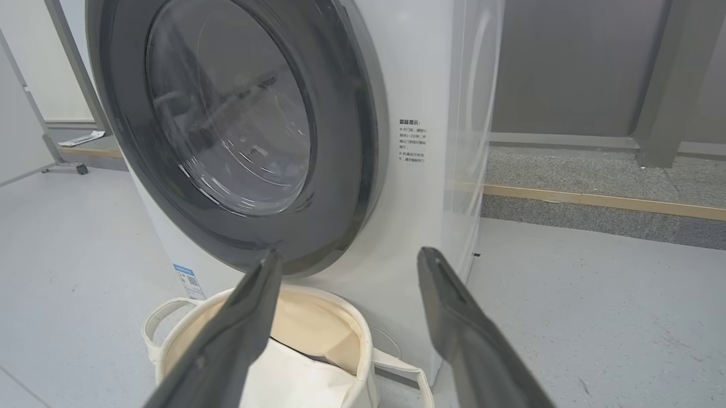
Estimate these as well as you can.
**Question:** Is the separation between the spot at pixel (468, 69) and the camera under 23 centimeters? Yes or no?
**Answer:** No

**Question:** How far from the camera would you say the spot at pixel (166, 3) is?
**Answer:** Looks like 42.8 centimeters.

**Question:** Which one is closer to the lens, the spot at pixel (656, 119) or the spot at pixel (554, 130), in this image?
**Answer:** That's the spot at pixel (656, 119).

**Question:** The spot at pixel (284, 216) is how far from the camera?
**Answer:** Depth: 49.0 centimeters.

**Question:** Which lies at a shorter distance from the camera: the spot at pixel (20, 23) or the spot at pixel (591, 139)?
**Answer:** The nearer one is the spot at pixel (591, 139).

